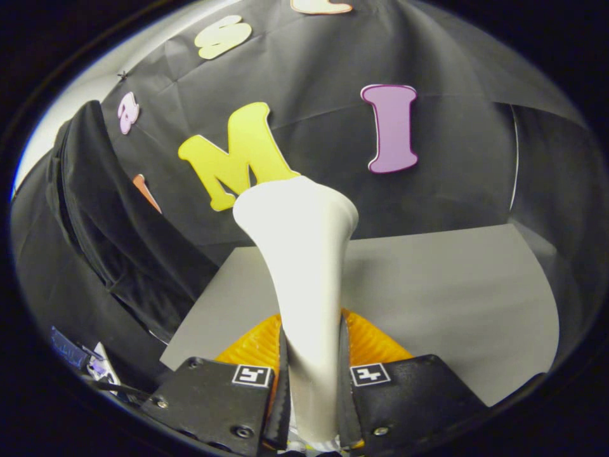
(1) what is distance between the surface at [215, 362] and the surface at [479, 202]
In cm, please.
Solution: 73.5 cm
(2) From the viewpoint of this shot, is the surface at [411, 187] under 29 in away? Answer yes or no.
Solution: Yes
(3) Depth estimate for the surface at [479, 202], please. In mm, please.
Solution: 465 mm
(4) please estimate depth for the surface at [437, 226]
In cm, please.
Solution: 60.3 cm
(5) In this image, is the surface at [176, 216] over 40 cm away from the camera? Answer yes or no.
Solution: Yes
